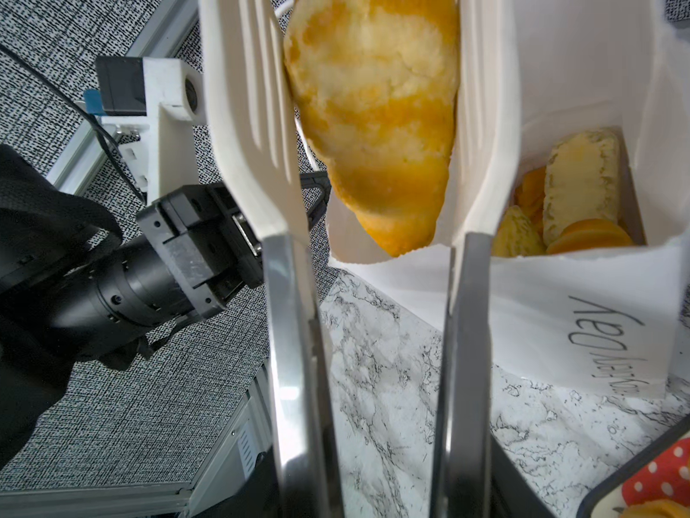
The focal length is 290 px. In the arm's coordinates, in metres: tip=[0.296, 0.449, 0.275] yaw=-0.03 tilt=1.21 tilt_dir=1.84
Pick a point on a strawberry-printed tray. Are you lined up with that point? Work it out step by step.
Strawberry-printed tray: pixel (658, 479)
Going straight down, the gripper lands at: (563, 454)
Offset right in the picture ≈ 0.061 m
Offset up in the picture ≈ -0.017 m
Picture right, in the arm's axes = (cos(yaw), sin(yaw)) = (cos(-0.03), sin(-0.03)) = (1.000, -0.030)
Picture up, in the arm's axes = (-sin(yaw), cos(yaw)) = (0.030, 1.000)
Move = offset right × picture right + offset up × picture up = 0.061 × (1.000, -0.030) + (-0.017) × (0.030, 1.000) = (0.060, -0.019) m
Target = tip + move = (0.296, 0.449) + (0.060, -0.019) = (0.356, 0.430) m
Length of the move = √(0.060² + (-0.019)²) = 0.063 m
Lined up (within 0.02 m)? 0.063 ≥ 0.02, so no
